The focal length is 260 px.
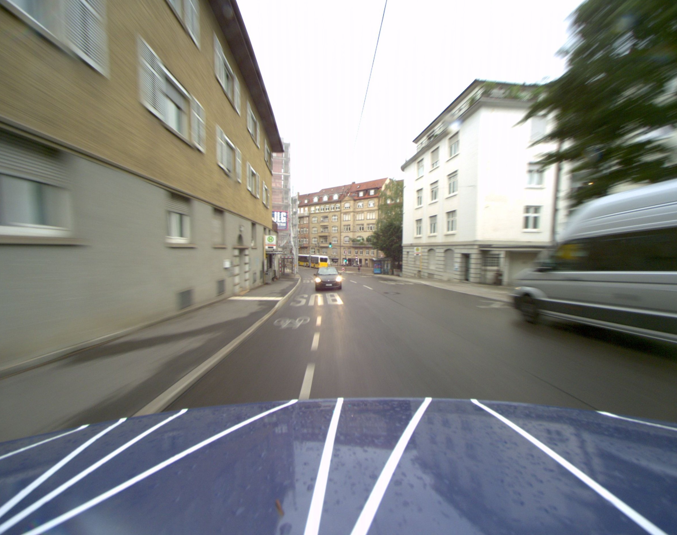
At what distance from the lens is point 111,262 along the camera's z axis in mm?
5101

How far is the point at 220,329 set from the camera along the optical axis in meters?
6.66

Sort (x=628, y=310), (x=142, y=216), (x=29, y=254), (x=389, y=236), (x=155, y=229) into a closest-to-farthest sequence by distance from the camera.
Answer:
(x=29, y=254) → (x=628, y=310) → (x=142, y=216) → (x=155, y=229) → (x=389, y=236)

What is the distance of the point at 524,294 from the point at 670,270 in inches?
117

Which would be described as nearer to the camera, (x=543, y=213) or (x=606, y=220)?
(x=606, y=220)

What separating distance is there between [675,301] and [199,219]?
1089cm

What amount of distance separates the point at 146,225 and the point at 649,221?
985 cm

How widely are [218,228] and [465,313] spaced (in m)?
19.5

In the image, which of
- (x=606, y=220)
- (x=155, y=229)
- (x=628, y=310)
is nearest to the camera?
(x=628, y=310)

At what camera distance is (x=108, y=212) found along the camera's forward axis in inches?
199

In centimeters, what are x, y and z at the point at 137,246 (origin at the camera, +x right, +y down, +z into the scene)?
(-445, -45, 580)

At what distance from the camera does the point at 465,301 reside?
11.3 m

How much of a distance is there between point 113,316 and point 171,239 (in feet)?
9.50

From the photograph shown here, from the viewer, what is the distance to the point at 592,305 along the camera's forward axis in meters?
5.06

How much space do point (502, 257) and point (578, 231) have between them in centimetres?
1623

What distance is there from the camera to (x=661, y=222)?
411 centimetres

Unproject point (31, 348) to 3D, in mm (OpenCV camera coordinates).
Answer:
(-4376, 1152, 3749)

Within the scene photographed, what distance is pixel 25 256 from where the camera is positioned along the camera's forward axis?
368cm

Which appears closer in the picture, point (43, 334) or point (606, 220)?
point (43, 334)

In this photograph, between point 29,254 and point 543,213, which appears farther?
point 543,213

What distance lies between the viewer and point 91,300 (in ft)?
15.4

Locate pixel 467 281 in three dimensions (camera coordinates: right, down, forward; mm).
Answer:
(10659, 1164, 21443)

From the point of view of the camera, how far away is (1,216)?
3.58 meters
